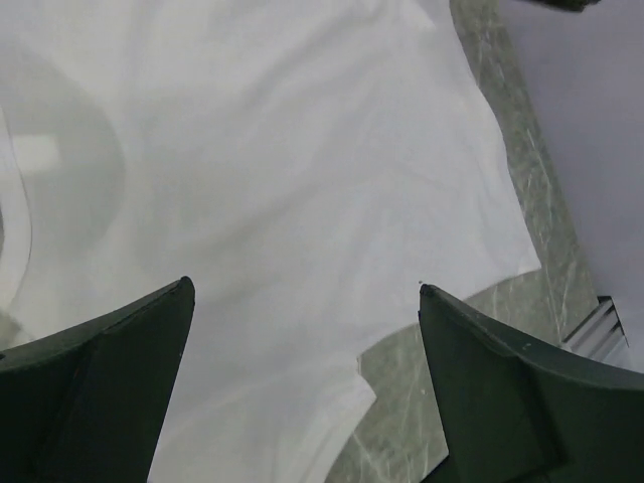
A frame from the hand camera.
The camera is separated from the point at <193, 185> by 31.3 centimetres.
The distance from the camera to the point at <15, 84> comes out to 26.0 centimetres.
The point at <399, 302> lies at roughly 40.8 centimetres from the camera.
